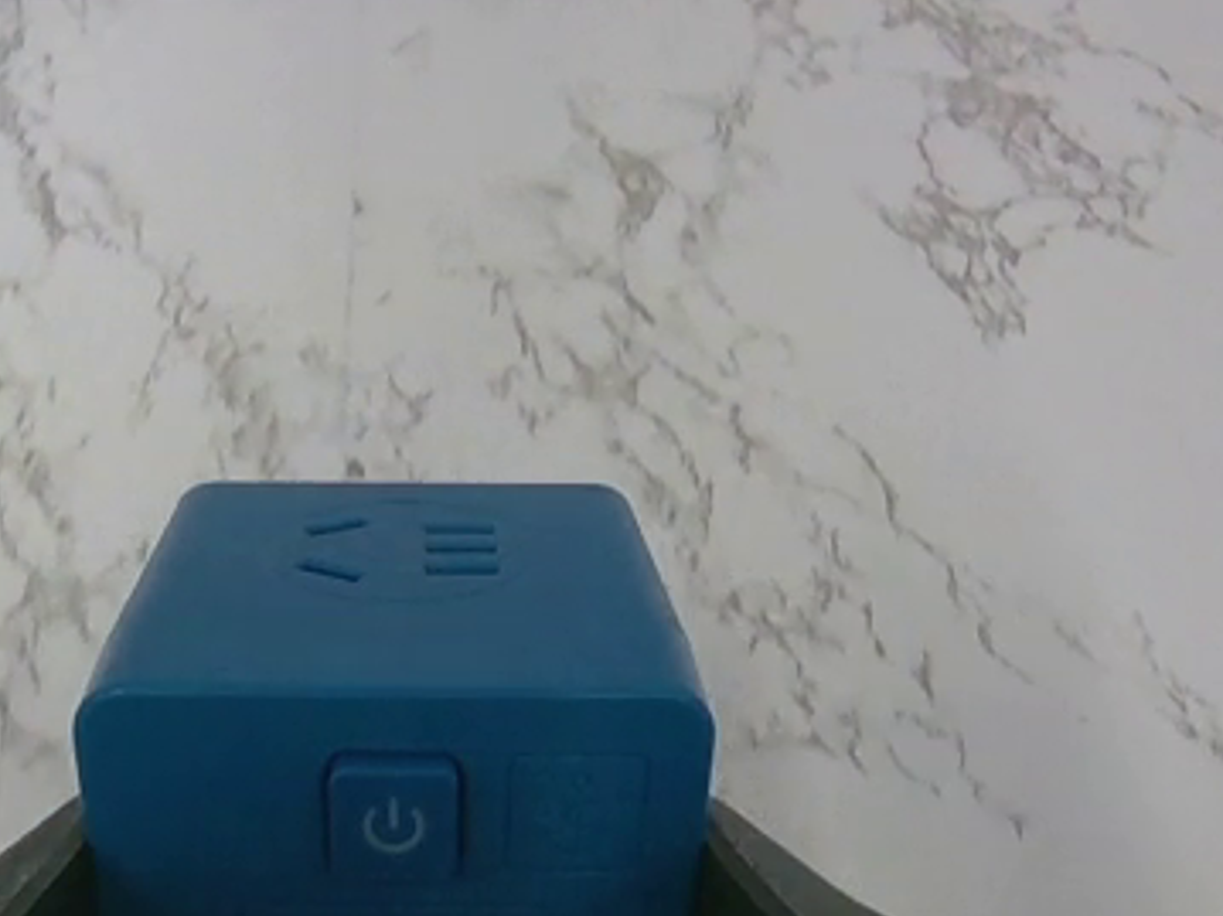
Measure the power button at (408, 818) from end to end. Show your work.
Real size ~ 1.2 cm
Edges: (328, 818), (458, 818)
Apparent size = 458 - 328 = 130 px
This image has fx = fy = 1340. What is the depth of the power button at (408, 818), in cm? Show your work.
Distance from the camera = focal length * real size / apparent size = 1340 * 1.2 / 130 = 12.4 cm
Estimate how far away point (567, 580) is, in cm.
14.3
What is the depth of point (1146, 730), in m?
0.257
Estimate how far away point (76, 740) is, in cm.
12.2
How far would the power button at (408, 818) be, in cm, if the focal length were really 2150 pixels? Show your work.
Distance from the camera = focal length * real size / apparent size = 2150 * 1.2 / 130 = 19.8 cm
